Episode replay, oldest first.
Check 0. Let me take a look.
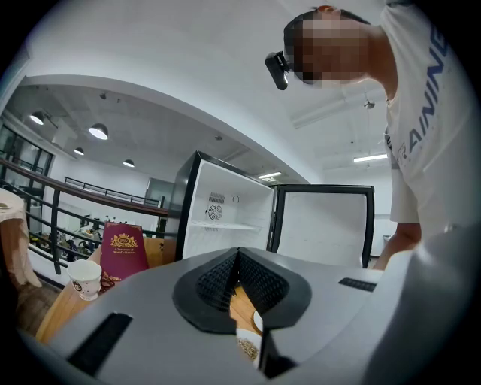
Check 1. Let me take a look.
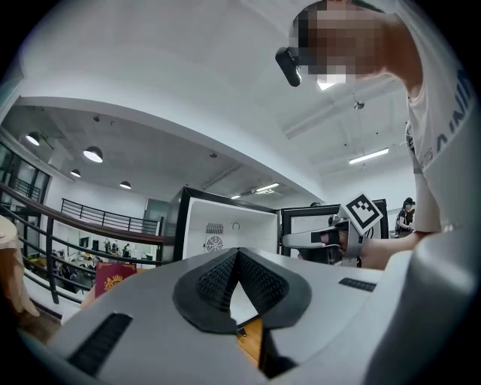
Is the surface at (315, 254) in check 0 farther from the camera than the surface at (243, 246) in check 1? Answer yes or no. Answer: No
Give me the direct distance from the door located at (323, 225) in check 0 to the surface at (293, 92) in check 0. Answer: 275.8 cm
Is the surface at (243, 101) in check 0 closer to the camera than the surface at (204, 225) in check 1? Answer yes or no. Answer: No
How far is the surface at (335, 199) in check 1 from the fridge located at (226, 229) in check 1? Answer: 457.7 cm
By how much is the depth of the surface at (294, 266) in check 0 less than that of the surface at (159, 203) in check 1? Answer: 518.2 cm
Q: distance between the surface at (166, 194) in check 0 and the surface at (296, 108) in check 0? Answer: 649.4 cm
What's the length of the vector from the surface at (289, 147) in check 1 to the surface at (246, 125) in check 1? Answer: 146.7 cm
